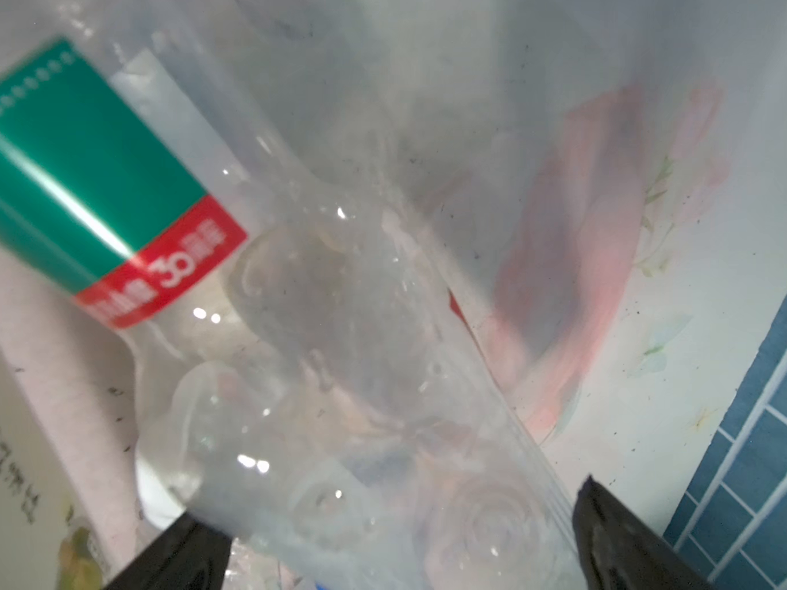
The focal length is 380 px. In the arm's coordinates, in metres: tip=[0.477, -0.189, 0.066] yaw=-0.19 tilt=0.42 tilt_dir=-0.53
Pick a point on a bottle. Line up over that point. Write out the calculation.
Bottle: at (84, 193)
Going straight down, the gripper lands at: (338, 350)
Gap right in the picture ≈ -0.036 m
Gap up in the picture ≈ 0.077 m
Picture right, in the arm's axes = (cos(yaw), sin(yaw)) = (cos(-0.19), sin(-0.19)) = (0.982, -0.189)
Picture up, in the arm's axes = (-sin(yaw), cos(yaw)) = (0.189, 0.982)
Move = gap right · picture right + gap up · picture up = -0.036 · (0.982, -0.189) + 0.077 · (0.189, 0.982) = (-0.021, 0.082) m
Target = tip + move = (0.477, -0.189) + (-0.021, 0.082) = (0.456, -0.107) m
Length of the move = √((-0.021)² + 0.082²) = 0.085 m
Lined up before the move (within 0.02 m)? 0.085 ≥ 0.02, so no
